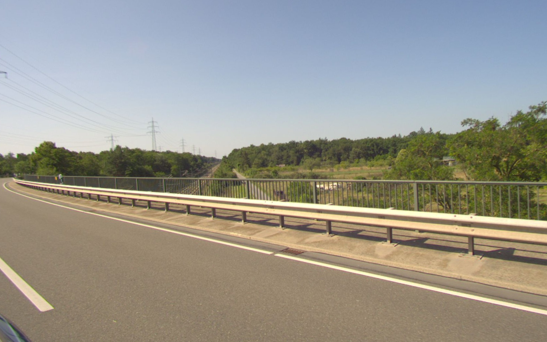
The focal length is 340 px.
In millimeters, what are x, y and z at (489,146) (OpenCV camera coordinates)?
(7319, -815, 11314)

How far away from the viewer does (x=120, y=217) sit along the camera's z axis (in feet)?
38.0

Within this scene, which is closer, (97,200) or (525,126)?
(525,126)

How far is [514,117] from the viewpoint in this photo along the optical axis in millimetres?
11984

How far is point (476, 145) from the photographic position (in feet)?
41.6

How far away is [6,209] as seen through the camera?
1504cm

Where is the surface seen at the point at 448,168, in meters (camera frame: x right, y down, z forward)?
(7.55, -0.10, 14.56)

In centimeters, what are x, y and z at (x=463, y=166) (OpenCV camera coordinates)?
(728, -16, 1292)

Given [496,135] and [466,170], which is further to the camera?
[466,170]

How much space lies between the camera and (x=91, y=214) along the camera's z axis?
1275 cm

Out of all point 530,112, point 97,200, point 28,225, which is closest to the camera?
point 28,225

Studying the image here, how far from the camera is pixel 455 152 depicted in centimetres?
1322

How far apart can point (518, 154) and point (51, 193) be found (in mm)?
26401

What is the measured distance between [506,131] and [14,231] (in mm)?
14655

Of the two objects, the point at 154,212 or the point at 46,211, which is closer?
the point at 154,212

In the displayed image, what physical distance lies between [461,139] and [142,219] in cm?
1153

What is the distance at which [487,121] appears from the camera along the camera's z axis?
11449 mm

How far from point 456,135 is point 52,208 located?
16.5m

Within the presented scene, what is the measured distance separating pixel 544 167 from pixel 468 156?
7.72 feet

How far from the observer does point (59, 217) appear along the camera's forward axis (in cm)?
1196

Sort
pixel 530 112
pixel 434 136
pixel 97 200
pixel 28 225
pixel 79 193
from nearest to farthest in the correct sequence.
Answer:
1. pixel 28 225
2. pixel 530 112
3. pixel 434 136
4. pixel 97 200
5. pixel 79 193

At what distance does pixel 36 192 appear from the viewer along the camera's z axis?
26550 millimetres

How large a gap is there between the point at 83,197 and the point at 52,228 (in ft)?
34.0
